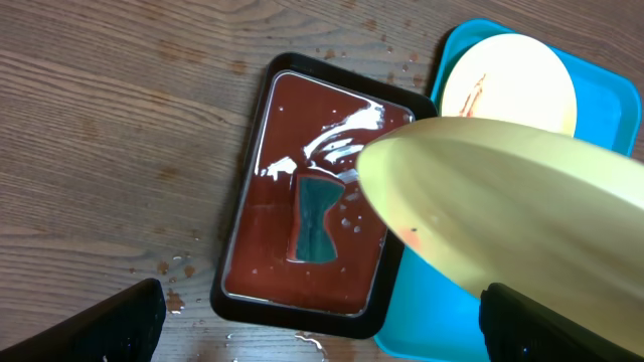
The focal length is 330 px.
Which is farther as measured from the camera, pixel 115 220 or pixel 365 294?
pixel 365 294

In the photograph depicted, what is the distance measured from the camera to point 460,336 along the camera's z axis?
421 mm

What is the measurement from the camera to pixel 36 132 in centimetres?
30.9

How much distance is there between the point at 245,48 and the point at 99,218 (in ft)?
0.749

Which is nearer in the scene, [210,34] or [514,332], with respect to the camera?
[514,332]

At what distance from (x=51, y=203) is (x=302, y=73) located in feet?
0.922

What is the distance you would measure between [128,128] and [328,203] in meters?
0.219

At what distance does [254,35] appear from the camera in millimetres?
344

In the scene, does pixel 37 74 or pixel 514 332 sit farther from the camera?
pixel 37 74

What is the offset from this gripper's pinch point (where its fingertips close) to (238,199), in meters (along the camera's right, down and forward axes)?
(-0.089, -0.015, 0.252)

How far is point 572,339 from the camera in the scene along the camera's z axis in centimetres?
6.3

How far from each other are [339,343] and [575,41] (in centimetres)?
49.1

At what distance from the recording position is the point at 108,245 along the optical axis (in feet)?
1.079

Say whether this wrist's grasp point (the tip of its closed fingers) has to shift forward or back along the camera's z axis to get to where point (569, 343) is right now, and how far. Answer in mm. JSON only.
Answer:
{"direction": "back", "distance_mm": 32}

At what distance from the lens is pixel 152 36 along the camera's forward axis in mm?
324

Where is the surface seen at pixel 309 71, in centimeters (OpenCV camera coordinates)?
(-1.5, -11.8, 35.0)

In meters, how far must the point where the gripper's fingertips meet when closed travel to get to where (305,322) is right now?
0.297

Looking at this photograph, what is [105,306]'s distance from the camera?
0.241 feet

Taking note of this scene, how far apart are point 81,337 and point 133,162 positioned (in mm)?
306

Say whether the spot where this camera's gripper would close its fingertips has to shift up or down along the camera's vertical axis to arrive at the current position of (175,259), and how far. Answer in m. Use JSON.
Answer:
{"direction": "down", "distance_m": 0.049}

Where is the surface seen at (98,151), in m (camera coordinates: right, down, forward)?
(-0.223, -0.030, 0.321)

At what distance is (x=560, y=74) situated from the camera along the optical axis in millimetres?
408

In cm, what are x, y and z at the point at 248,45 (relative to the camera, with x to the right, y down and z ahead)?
(-7.9, -14.4, 34.3)

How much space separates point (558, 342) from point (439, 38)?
15.35 inches

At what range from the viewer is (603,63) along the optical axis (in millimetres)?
437
